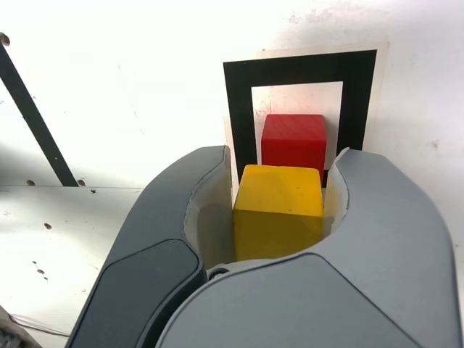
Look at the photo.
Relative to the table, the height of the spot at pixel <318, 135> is 3.5 centimetres.
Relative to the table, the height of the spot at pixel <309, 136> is 3.7 centimetres.
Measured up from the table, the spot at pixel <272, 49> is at 0.0 centimetres.
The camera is 19.8 centimetres above the table.
